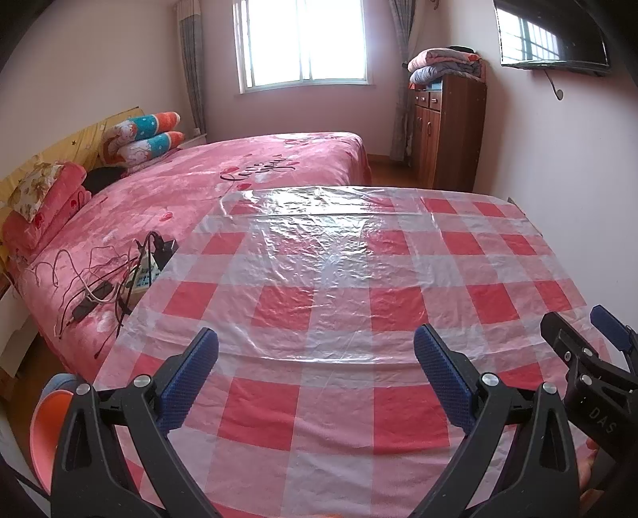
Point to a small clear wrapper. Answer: Can't see any small clear wrapper.
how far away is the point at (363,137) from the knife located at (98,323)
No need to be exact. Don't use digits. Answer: Not in the image.
